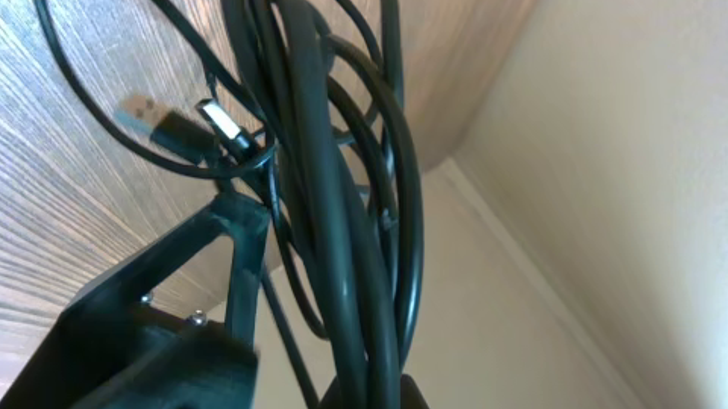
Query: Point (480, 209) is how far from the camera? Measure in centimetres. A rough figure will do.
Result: 93 cm.
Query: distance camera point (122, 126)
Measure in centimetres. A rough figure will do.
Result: 34 cm.
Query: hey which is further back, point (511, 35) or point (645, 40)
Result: Point (511, 35).
